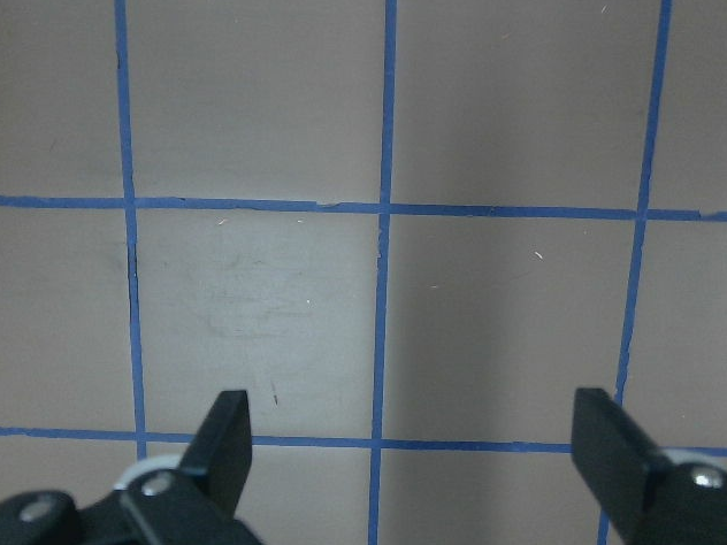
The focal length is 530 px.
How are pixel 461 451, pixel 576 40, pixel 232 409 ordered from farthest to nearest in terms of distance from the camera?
1. pixel 461 451
2. pixel 576 40
3. pixel 232 409

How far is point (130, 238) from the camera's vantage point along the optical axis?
1.661 ft

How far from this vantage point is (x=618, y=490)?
116 mm

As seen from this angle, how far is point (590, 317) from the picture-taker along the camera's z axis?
51.0cm

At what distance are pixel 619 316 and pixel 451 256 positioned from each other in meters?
0.172

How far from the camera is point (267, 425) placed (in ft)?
1.732

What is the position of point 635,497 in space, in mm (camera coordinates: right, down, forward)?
(56, 46, 108)

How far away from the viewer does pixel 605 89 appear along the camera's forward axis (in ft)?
1.599

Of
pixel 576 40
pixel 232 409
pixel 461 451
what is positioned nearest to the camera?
pixel 232 409

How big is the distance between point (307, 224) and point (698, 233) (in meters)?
0.370

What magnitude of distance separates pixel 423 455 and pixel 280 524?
0.534 ft

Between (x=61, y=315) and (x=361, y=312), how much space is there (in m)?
0.291

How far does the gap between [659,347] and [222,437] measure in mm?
507

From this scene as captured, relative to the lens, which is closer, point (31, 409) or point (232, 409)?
point (232, 409)

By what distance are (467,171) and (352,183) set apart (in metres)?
0.107

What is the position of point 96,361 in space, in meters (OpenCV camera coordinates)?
(-0.262, 0.087, 0.522)

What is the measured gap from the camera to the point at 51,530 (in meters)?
0.089

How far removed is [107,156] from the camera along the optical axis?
0.496 meters

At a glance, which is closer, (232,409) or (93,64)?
(232,409)

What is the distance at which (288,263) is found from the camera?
50.7cm

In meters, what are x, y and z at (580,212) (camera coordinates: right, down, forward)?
(0.204, -0.057, 0.498)

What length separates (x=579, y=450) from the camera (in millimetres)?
138
